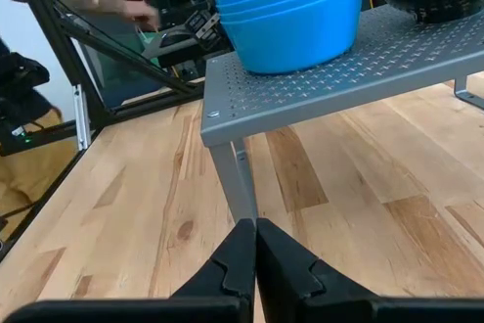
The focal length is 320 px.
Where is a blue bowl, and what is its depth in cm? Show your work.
Location: (286, 40)
Edges: (236, 50), (357, 24)
Span in the image = √((357 − 236)² + (50 − 24)²) = 124 px
True span ≈ 9.2 cm
Depth = focal length × true span ÷ span in the image = 320 × 9.2 ÷ 124 = 23.7 cm
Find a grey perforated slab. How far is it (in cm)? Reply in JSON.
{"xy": [407, 55], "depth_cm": 21.8}
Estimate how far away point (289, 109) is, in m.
0.202
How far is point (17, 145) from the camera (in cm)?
77.9
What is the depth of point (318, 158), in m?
0.394
